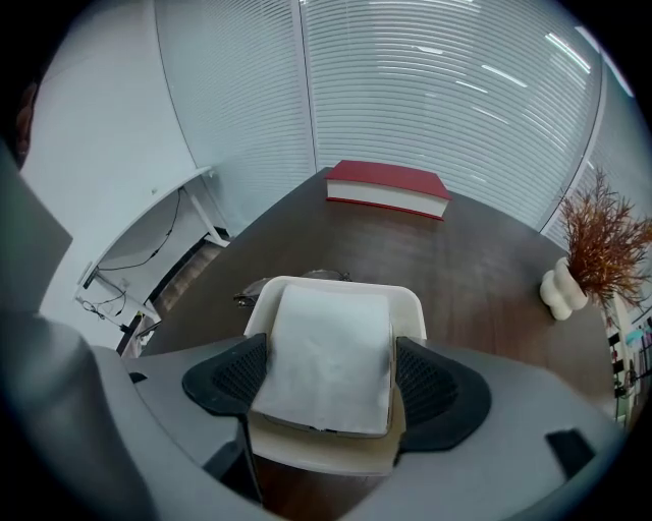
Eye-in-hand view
depth to the tissues @ (326,347): 4 inches
depth to the spot at (426,225): 11 inches
depth to the spot at (348,214): 12 inches
depth to the spot at (246,255): 10 inches
